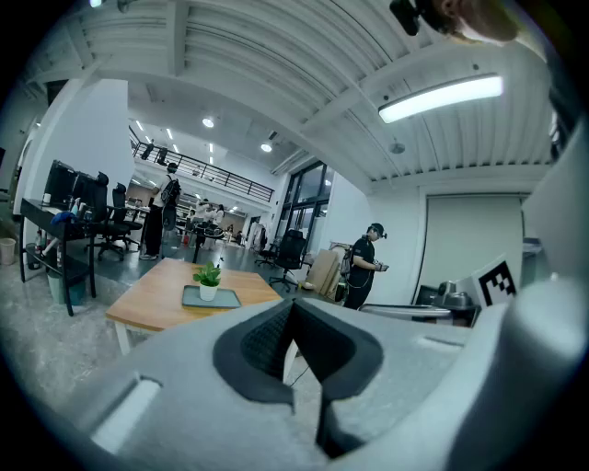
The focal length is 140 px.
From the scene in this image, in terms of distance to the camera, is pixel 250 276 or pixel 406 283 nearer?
pixel 250 276

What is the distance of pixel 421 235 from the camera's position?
1867 mm

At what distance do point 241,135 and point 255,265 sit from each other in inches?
230.76

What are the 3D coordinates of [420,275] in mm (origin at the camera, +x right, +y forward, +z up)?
(2087, 1789, -705)

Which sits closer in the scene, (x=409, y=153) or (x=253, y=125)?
(x=409, y=153)

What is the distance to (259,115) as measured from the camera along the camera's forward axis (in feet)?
4.618

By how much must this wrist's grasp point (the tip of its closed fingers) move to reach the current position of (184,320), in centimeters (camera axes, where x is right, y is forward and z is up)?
(-50.0, 35.2, -33.8)

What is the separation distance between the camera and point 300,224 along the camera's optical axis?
17.648 feet

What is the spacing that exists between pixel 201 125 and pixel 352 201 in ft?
23.423

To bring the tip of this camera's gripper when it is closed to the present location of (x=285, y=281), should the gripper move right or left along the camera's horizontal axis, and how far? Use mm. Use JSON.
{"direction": "left", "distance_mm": 188}

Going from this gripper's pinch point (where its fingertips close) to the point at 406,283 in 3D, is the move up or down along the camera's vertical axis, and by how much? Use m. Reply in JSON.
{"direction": "down", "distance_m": 0.806}

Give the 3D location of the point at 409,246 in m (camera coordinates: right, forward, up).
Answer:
(2.004, 2.000, -0.224)

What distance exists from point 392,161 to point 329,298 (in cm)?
284.4

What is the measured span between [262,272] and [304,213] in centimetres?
285.5

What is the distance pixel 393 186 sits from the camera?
2284 millimetres

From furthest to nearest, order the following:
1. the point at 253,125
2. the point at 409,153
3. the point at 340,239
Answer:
the point at 253,125 → the point at 340,239 → the point at 409,153

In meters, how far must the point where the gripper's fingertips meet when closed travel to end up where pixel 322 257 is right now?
3.333

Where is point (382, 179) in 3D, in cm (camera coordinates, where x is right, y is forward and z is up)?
(186.7, 255.9, 114.0)

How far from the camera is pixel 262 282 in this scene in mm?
1312

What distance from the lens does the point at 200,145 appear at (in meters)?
5.854

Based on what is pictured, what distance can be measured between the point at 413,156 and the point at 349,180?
1.235 metres

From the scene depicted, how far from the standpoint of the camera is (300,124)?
1.646 metres

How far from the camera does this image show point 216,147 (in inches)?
238.26

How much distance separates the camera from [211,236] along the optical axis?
1.631 m

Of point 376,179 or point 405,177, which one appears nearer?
point 405,177

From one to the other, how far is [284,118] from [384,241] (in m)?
2.662

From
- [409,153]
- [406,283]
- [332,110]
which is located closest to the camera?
[332,110]
